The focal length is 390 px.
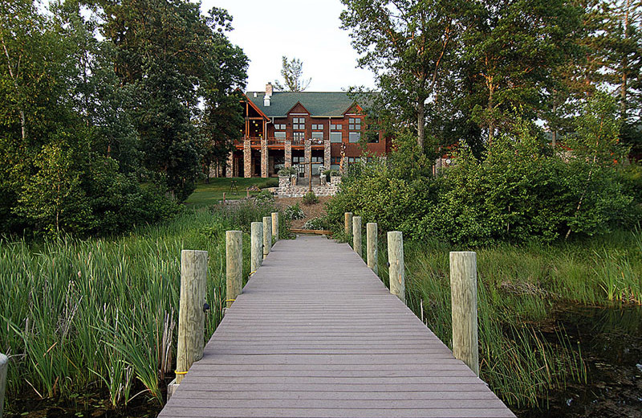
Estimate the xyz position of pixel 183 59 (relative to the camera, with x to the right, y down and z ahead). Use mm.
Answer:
(-6030, -6557, 16906)

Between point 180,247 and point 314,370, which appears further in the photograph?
point 180,247

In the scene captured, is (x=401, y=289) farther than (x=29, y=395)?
Yes

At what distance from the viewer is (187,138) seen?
1639 cm

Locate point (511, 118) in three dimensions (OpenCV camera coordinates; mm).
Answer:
(8258, -3912, 16719)

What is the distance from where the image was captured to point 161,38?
1633cm

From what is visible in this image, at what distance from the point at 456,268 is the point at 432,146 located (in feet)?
53.4

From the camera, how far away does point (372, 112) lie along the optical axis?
19.8m

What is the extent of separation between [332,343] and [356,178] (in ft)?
34.4

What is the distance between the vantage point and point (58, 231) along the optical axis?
10406mm

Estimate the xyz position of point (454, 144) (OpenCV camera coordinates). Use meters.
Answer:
(7.44, -3.60, 21.50)

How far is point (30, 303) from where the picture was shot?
449 cm

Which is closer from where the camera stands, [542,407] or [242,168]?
[542,407]

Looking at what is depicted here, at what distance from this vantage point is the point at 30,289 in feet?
16.4

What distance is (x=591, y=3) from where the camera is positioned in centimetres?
2441

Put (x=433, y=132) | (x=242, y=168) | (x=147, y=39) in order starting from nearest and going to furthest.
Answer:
(x=147, y=39)
(x=433, y=132)
(x=242, y=168)

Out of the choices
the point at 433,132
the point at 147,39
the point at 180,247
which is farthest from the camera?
the point at 433,132

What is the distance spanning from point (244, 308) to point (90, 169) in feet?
30.0

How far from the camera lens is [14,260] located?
248 inches

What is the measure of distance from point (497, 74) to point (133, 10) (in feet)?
51.5

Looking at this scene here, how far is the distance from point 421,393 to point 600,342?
4.59 m

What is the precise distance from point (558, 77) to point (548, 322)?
58.1 feet

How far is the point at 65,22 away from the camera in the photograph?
45.7ft
